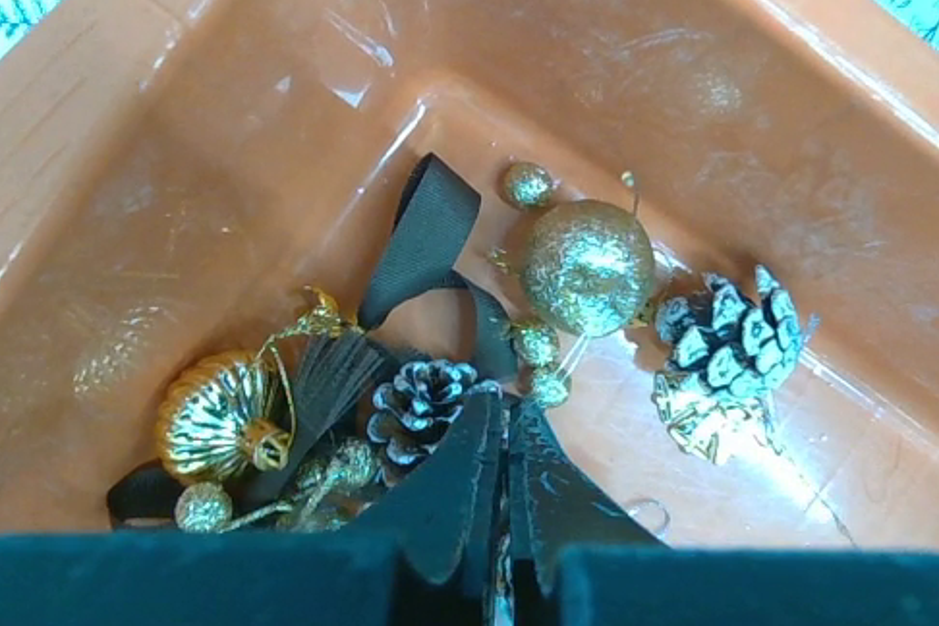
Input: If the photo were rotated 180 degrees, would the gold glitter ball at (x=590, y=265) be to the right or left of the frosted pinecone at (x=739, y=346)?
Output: right
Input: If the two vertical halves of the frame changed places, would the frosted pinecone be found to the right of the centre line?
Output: no
